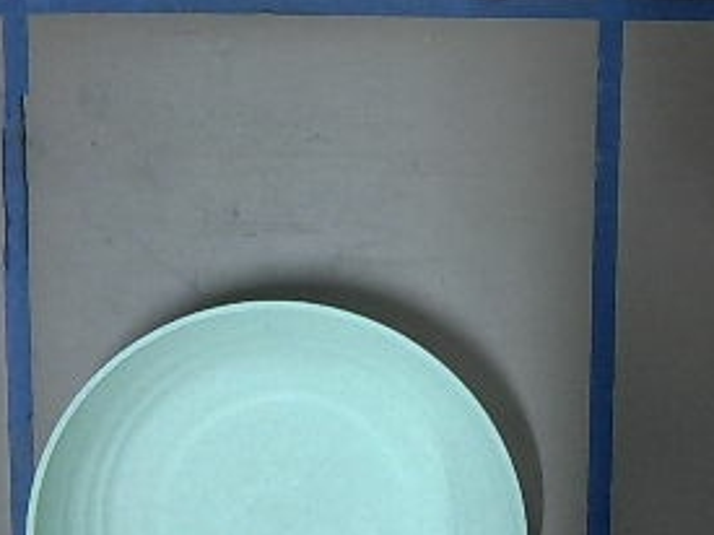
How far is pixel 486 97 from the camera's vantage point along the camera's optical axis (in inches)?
19.06

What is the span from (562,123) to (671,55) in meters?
0.052

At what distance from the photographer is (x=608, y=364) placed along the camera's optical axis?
0.498m

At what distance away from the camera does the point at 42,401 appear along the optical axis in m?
0.530

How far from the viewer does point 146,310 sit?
20.40 inches

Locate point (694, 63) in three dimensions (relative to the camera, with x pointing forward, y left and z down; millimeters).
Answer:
(471, -136, -82)

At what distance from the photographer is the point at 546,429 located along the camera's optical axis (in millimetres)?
507

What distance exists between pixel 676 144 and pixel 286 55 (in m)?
0.163

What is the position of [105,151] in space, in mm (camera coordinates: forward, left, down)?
(507, 102, -48)

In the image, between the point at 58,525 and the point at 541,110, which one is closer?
the point at 541,110

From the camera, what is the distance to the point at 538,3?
1.557 feet

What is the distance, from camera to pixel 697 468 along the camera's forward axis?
0.502m

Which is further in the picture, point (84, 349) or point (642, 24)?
point (84, 349)

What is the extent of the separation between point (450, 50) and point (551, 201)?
0.074 metres

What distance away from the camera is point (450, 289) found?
501 millimetres

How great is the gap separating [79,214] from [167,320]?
0.057 metres

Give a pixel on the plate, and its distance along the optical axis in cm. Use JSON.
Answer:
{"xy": [279, 520], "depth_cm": 52.4}
